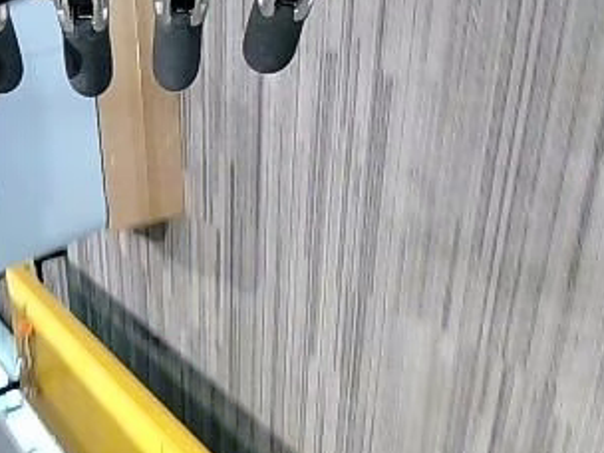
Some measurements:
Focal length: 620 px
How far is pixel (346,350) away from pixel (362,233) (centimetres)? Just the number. 17.0
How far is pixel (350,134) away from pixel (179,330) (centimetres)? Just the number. 57.7
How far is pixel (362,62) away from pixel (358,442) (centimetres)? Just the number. 49.3
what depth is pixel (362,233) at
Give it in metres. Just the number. 0.779
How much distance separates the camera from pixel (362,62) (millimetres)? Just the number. 696
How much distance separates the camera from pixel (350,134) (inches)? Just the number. 29.2
